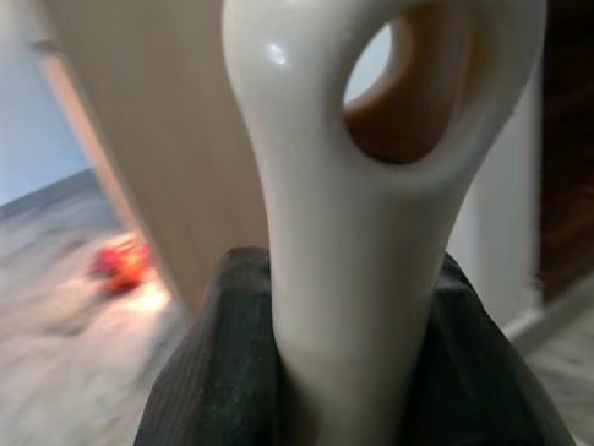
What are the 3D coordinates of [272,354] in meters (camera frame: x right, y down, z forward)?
(-0.003, 0.017, 0.064)

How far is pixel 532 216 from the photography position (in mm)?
846

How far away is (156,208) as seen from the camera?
0.97 m

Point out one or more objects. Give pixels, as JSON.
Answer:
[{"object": "broom handle", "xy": [371, 191]}]

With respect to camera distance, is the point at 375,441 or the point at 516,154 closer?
the point at 375,441

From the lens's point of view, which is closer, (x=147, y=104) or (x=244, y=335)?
(x=244, y=335)

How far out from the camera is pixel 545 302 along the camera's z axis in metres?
0.94

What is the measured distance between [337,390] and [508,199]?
0.82 meters

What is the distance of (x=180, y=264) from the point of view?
103.0cm

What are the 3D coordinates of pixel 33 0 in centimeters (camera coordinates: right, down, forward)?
(-42.7, -36.0, 81.7)

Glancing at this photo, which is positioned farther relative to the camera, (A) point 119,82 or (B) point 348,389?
(A) point 119,82

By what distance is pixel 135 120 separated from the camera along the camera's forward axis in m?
0.90

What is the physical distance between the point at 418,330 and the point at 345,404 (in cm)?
1.5

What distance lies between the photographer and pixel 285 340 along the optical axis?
0.06 metres

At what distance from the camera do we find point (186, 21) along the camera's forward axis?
0.89 m

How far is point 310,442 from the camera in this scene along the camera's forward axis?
0.231 feet
